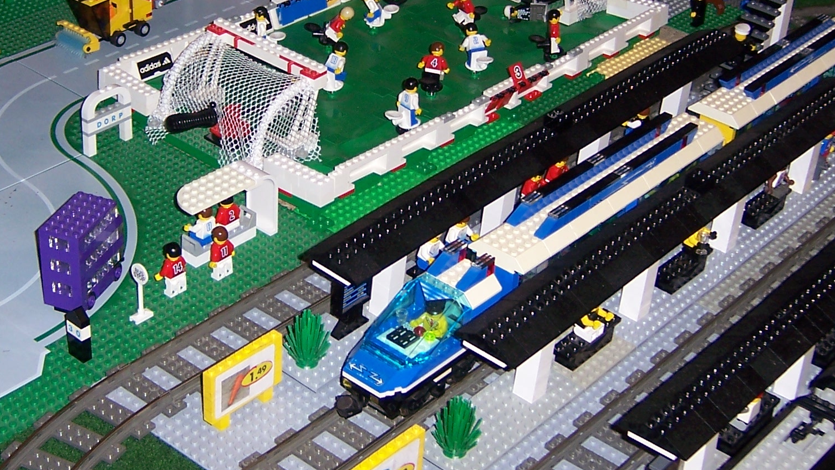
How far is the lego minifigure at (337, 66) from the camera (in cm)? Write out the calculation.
Edge pixels: (336, 41), (334, 91)
True size ≈ 4.7 cm
Apparent size = √((336 − 334)² + (91 − 41)²) = 50 px
Focal length ≈ 1480 px
Depth = focal length × true size / apparent size = 1480 × 4.7 / 50 = 139.1 cm
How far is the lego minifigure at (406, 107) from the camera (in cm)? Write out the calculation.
Edge pixels: (408, 78), (407, 131)
True size ≈ 4.7 cm
Apparent size = √((408 − 407)² + (131 − 78)²) = 53 px
Depth = focal length × true size / apparent size = 1480 × 4.7 / 53 = 131.2 cm
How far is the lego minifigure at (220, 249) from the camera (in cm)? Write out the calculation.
Edge pixels: (222, 225), (220, 279)
True size ≈ 4.2 cm
Apparent size = √((222 − 220)² + (279 − 225)²) = 54 px
Depth = focal length × true size / apparent size = 1480 × 4.2 / 54 = 115.1 cm
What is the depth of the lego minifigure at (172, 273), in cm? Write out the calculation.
Edge pixels: (171, 242), (171, 297)
True size ≈ 4.1 cm
Apparent size = 297 − 242 = 55 px
Depth = focal length × true size / apparent size = 1480 × 4.1 / 55 = 110.3 cm
